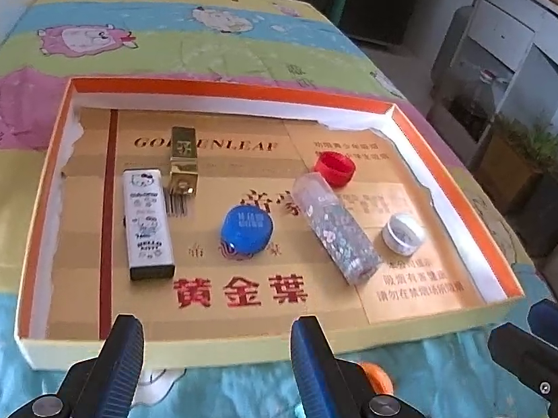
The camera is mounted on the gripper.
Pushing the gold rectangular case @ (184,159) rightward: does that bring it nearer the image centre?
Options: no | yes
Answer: yes
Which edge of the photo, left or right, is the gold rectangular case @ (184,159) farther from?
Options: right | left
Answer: right
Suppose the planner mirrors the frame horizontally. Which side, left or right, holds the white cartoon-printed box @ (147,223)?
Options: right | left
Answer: right
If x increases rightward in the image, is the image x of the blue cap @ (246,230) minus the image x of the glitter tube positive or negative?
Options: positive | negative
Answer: negative
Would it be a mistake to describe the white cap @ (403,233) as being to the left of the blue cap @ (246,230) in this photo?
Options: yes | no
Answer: yes
